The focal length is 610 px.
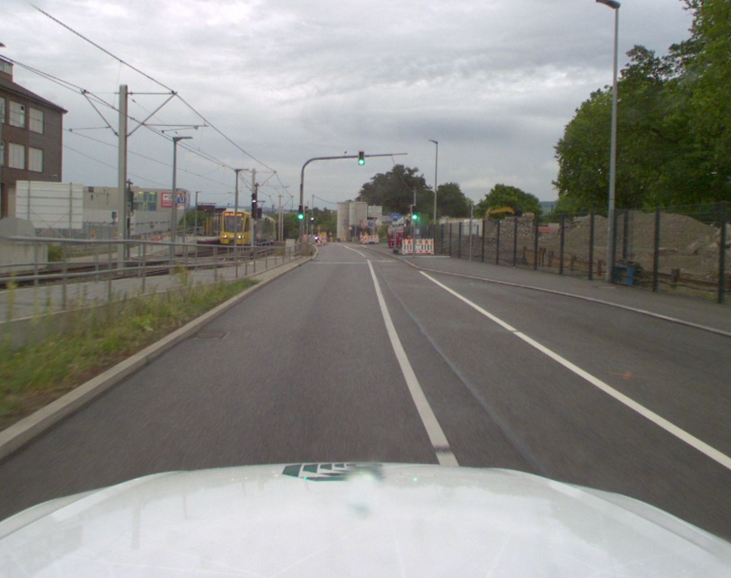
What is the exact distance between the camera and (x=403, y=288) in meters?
16.4

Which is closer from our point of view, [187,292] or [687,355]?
[687,355]

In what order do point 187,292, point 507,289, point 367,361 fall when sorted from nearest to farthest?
1. point 367,361
2. point 187,292
3. point 507,289

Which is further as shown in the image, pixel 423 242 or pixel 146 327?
pixel 423 242

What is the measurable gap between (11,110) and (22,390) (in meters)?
67.7

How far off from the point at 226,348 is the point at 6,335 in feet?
9.22

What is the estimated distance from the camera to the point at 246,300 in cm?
1382

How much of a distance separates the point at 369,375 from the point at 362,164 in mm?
35644

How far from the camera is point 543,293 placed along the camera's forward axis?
15.1m

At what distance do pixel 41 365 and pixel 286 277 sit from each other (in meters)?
14.9

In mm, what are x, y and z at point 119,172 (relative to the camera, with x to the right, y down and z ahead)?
(-9872, -4565, 23431)

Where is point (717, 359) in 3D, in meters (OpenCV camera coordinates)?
(4.07, 0.78, 7.60)

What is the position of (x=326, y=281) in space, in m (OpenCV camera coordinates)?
(-1.29, -0.28, 19.01)

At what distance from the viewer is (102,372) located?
6.20 m

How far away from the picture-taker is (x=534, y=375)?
6665 millimetres

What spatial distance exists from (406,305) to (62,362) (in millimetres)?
7671

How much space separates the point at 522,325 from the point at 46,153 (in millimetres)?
72429

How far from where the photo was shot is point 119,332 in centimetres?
801

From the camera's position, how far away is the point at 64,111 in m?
71.3

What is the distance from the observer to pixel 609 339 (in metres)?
8.78

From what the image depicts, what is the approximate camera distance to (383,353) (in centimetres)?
766

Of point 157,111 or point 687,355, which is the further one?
point 157,111

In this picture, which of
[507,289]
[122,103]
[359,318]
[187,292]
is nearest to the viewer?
[359,318]
